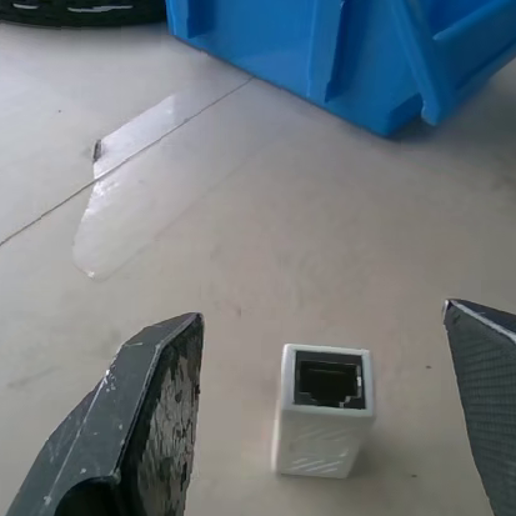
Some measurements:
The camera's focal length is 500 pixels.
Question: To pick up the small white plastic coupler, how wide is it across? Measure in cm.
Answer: 2.0cm

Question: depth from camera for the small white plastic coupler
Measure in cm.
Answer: 10.4cm

